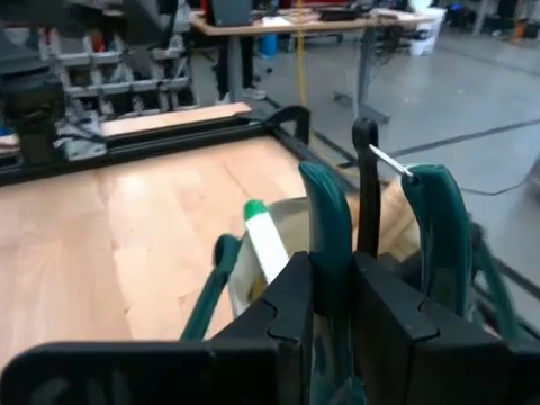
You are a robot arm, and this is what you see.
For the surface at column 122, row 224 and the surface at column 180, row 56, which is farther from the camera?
The surface at column 180, row 56 is deeper.
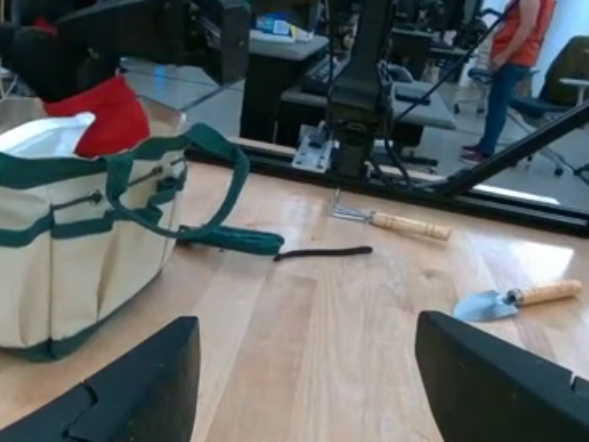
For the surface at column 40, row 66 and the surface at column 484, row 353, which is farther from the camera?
The surface at column 40, row 66 is deeper.
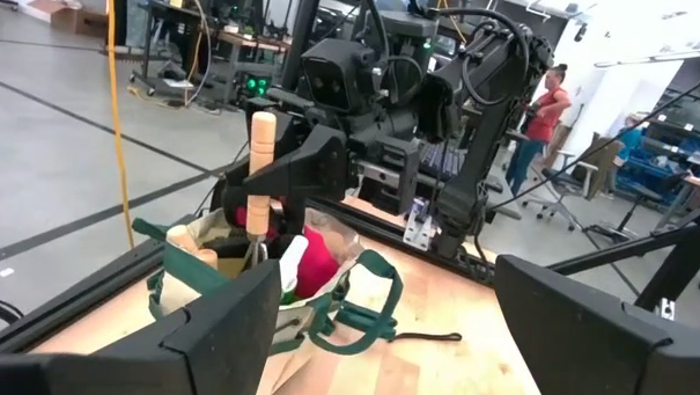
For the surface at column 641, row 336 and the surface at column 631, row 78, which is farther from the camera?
The surface at column 631, row 78 is deeper.
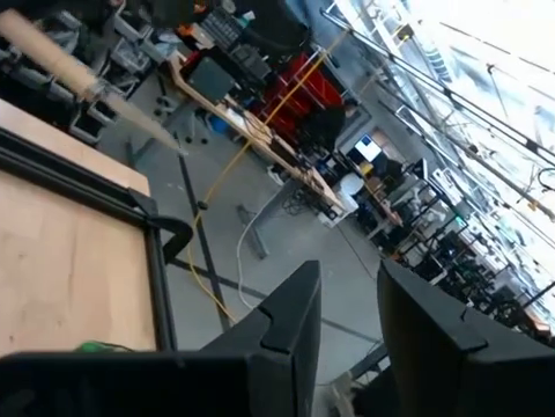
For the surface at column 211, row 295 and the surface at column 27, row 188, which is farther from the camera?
The surface at column 211, row 295 is deeper.
